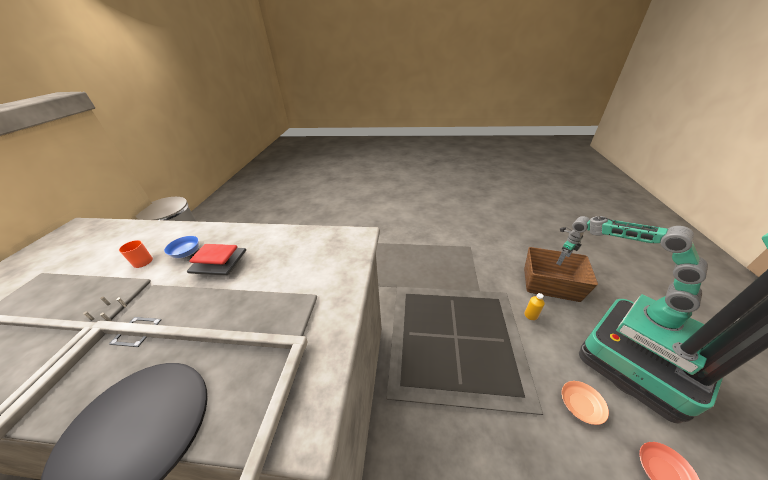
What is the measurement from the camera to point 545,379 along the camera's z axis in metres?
1.653

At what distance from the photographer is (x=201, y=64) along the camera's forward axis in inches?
133.46

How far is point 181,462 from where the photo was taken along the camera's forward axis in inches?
28.15

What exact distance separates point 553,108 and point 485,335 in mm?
4961

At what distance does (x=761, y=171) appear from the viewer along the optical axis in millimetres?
2198

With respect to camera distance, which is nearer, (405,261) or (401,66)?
(405,261)

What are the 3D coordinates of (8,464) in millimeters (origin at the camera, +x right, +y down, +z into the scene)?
(-1500, 897, 1114)

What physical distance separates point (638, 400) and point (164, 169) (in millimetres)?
4307

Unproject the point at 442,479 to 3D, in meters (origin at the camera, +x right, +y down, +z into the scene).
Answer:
(0.276, 1.131, 1.317)

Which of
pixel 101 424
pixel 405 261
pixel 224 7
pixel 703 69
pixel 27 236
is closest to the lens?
pixel 101 424

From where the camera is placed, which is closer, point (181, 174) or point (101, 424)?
point (101, 424)

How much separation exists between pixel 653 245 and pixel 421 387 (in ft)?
8.327

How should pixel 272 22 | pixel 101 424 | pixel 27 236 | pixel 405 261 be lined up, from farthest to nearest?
pixel 272 22 > pixel 405 261 > pixel 27 236 > pixel 101 424

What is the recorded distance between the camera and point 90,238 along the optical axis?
148.7 centimetres

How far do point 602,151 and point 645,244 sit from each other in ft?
7.264

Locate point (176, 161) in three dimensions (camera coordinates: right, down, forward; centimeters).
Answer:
(-229.9, -87.0, 308.9)

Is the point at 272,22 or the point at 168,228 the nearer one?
the point at 168,228

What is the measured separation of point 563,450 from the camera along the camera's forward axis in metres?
1.385

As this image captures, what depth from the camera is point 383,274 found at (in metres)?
2.368

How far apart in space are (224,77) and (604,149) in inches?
215.02

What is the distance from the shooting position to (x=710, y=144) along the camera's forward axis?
2589 mm

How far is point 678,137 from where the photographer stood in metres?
2.910

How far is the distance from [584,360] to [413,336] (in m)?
1.032
